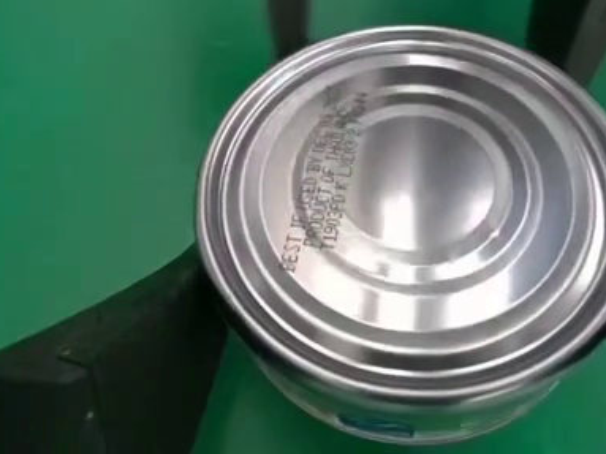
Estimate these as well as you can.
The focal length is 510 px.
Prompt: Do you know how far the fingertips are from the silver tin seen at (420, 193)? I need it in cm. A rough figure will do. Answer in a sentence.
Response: The Euclidean distance from the gripper fingertips to the silver tin seen at (420, 193) is 2 cm.

